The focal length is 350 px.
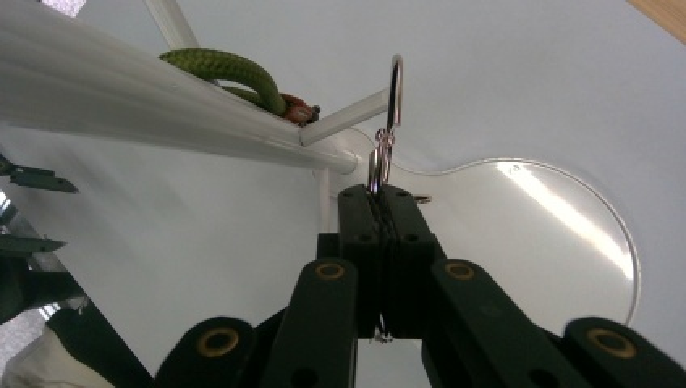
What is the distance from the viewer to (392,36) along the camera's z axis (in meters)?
0.277

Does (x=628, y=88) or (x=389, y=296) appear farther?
(x=628, y=88)

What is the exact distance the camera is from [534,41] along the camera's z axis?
252 millimetres

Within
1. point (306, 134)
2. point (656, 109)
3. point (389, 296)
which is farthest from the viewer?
point (656, 109)

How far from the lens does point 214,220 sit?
0.321m

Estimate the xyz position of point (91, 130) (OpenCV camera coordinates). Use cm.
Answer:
(-5.1, -1.3, 7.1)

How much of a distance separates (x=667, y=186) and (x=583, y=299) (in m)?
0.095

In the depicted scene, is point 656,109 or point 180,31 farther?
point 656,109

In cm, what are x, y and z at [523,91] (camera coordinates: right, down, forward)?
(13.2, -7.5, 25.5)

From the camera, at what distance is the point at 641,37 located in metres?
0.236

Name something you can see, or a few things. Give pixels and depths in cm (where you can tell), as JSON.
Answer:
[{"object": "green cord", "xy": [232, 68]}, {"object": "silver key ring", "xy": [393, 89]}, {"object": "post", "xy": [122, 113], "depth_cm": 7.2}]

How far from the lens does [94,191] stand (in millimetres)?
352

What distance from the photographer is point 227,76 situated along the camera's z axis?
104mm

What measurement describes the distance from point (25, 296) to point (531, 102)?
1.875ft

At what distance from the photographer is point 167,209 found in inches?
13.08

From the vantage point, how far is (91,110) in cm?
6.6

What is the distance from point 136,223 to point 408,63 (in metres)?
0.292

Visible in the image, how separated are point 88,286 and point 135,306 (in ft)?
0.196
